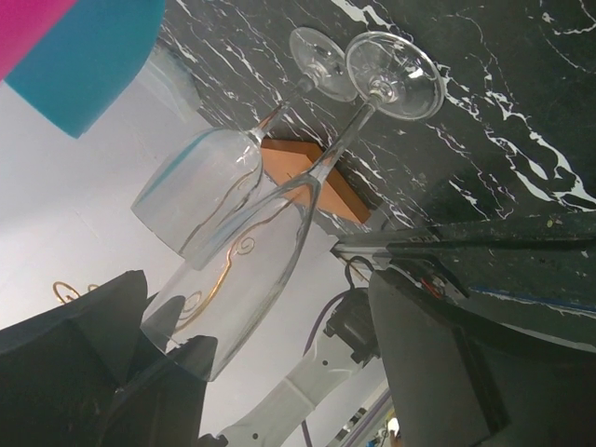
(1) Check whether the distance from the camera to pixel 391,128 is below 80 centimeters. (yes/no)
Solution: yes
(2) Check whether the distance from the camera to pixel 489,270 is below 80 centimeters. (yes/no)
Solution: yes
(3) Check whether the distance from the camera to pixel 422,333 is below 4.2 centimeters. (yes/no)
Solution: no
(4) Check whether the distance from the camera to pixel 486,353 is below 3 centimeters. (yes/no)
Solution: no
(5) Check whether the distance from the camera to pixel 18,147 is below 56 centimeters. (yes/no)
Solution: no
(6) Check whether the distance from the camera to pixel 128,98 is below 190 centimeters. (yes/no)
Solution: yes
